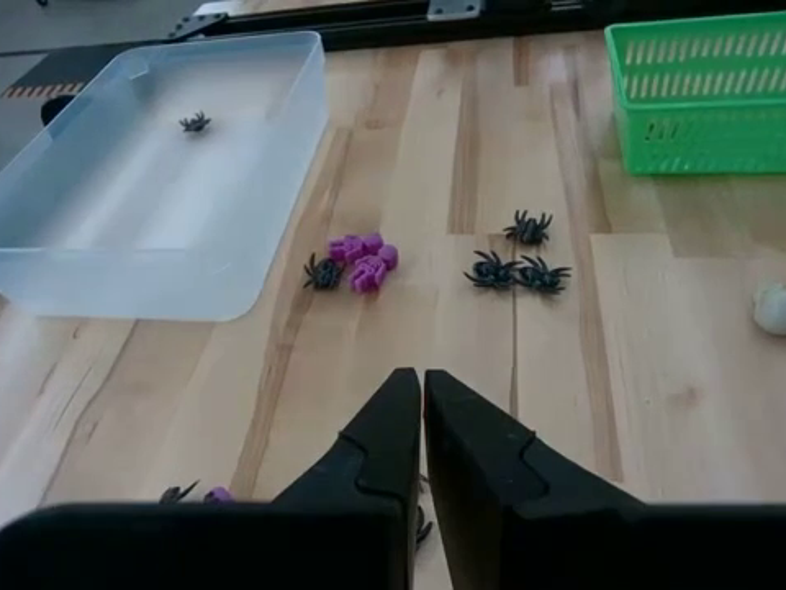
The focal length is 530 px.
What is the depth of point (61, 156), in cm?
38.9
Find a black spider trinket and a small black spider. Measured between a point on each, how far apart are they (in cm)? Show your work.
Black spider trinket: at (323, 271), depth ≈ 32.6 cm
Small black spider: at (537, 277), depth ≈ 29.7 cm
Offset across the image ≈ 12.3 cm
Depth offset = 32.6 - 29.7 = 2.9 cm
Distance = √(offset across the image² + depth offset²) = √(12.3² + 2.9²) = 12.6 cm
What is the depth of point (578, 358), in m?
0.263
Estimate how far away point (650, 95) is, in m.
0.389
